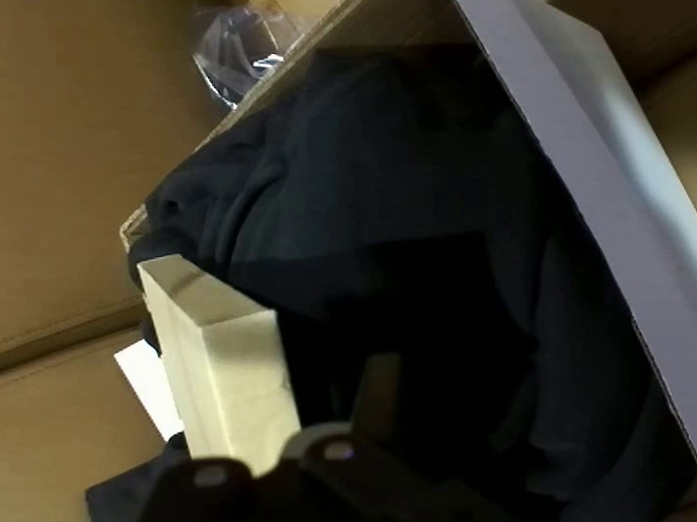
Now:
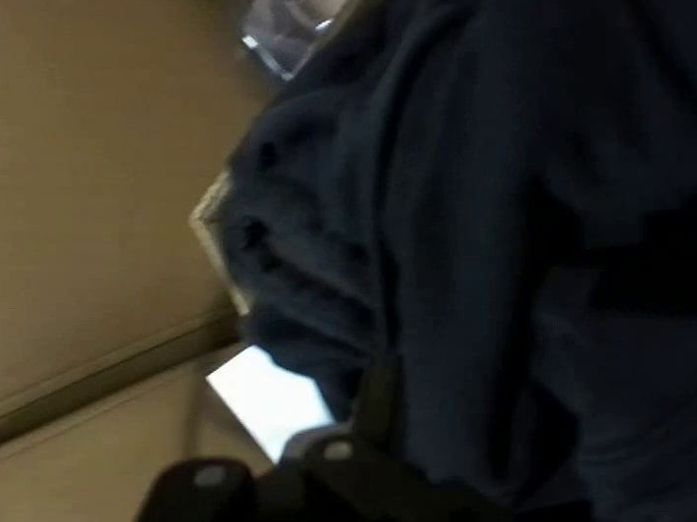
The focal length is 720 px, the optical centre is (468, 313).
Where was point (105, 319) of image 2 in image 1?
[43, 301]
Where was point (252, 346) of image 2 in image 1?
[144, 339]
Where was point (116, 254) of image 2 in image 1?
[57, 251]
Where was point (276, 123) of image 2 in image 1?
[181, 183]
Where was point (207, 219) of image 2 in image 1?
[130, 232]
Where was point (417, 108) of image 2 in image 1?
[247, 229]
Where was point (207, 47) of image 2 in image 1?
[160, 69]
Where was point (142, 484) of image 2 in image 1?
[57, 428]
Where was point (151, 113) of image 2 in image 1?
[102, 131]
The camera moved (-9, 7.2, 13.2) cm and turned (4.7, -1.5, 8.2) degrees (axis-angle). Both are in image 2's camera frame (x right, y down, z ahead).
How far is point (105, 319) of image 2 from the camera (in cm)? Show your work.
Match in image 1: (43, 301)
Lens distortion: small
Without the rotation = (43, 301) rotated by (-4.7, 1.5, -8.2) degrees = (73, 419)
Shift in y = 419 - 319 = 100 px
Pixels from centre = 419 - 313 = 106 px
Depth = (focal length * move down - pixels from centre * move ahead) / shift = (720 * 7.2 - 106 * 13.2) / 100 = (5184 - 1399.2) / 100 = 3784.8 / 100 = 37.8 cm
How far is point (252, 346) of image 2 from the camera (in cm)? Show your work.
Match in image 1: (144, 339)
Lens distortion: small
Without the rotation = (144, 339) rotated by (-4.7, 1.5, -8.2) degrees = (175, 442)
Shift in y = 442 - 346 = 96 px
Pixels from centre = 442 - 313 = 129 px
Depth = (focal length * move down - pixels from centre * move ahead) / shift = (720 * 7.2 - 129 * 13.2) / 96 = (5184 - 1702.8) / 96 = 3481.2 / 96 = 36.3 cm
